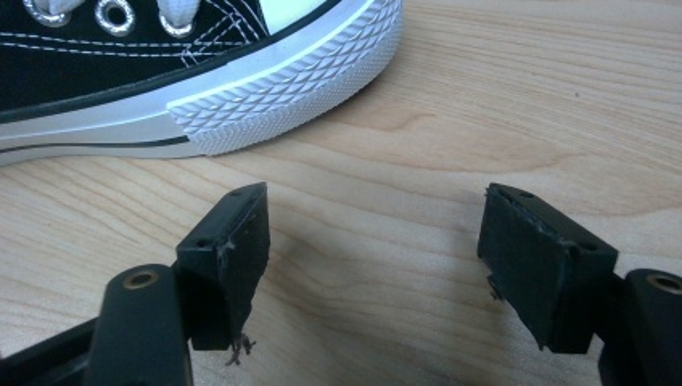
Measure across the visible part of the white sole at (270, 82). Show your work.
Actual size ≈ 13.2 cm
Edge pixels: (72, 154), (399, 36)
Apparent size = √((399 - 72)² + (154 - 36)²) = 348 px
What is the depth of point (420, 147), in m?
0.129
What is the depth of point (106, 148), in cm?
13.1
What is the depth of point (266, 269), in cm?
10.9
